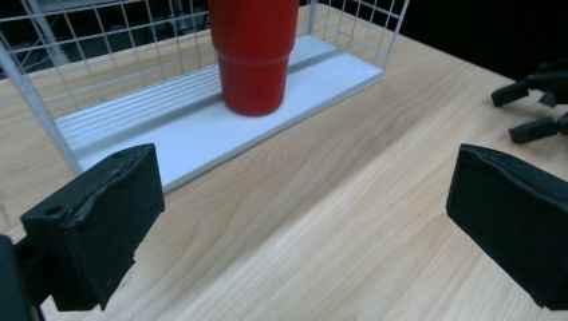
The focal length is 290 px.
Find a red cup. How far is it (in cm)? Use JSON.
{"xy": [253, 23], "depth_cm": 25.1}
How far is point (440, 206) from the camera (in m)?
0.285
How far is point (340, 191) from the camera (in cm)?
28.7
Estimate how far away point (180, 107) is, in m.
0.339
